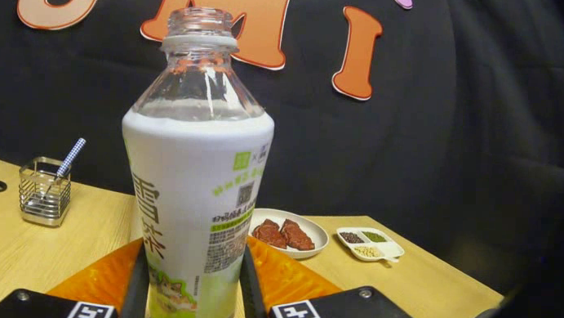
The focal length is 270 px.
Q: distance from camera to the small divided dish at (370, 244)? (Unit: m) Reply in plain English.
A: From where the picture was taken, the small divided dish at (370, 244) is about 0.547 m away.
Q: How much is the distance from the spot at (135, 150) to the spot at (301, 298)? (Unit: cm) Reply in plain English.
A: From the spot at (135, 150) to the spot at (301, 298) it is 9.1 cm.
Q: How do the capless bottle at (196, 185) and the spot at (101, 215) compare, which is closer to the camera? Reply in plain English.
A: The capless bottle at (196, 185) and the spot at (101, 215) differ in depth, and the closer of them is the capless bottle at (196, 185).
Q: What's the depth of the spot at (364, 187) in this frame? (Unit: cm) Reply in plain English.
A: The spot at (364, 187) appears at a camera distance of 87.2 cm.
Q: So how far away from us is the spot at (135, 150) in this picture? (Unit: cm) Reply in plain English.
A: The spot at (135, 150) appears at a camera distance of 7.9 cm.
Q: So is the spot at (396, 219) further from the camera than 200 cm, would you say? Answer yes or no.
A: No
